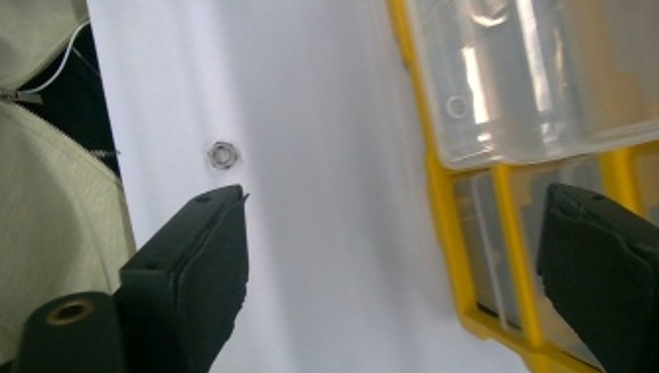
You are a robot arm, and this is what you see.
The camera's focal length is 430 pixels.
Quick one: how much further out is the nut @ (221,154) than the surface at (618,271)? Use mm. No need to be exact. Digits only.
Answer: 292
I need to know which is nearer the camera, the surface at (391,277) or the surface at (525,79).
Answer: surface at (525,79)
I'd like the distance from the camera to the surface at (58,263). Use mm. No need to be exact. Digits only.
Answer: 366
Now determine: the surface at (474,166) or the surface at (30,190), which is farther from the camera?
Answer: surface at (30,190)
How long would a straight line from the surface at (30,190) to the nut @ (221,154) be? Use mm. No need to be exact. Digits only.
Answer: 144
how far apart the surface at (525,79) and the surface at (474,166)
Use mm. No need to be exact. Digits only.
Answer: 70
